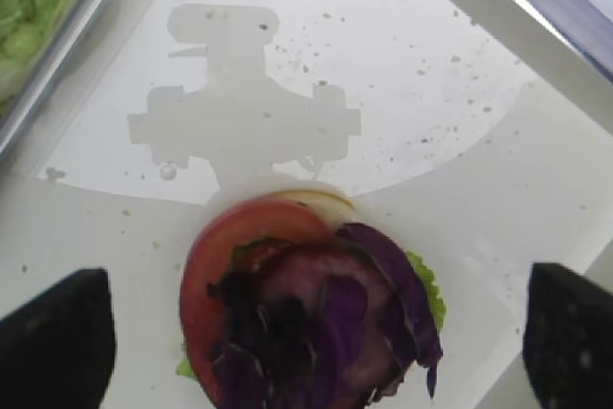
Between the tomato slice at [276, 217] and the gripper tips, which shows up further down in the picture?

The gripper tips.

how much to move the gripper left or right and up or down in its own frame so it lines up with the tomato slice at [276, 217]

Left: 0.014 m / down: 0.022 m.

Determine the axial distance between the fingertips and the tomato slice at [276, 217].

0.088 m.

